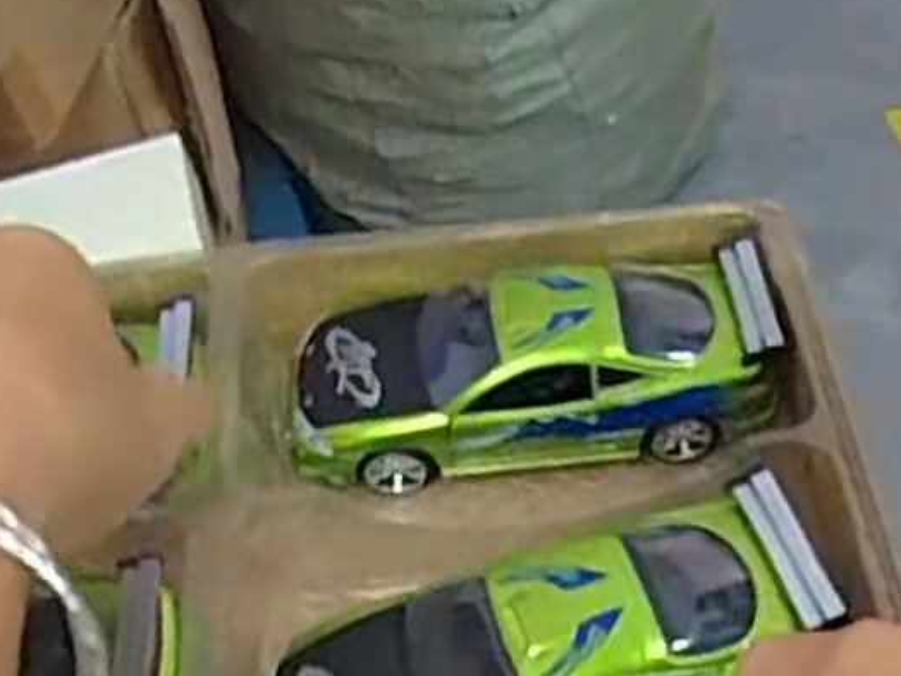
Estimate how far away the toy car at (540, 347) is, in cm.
35.9
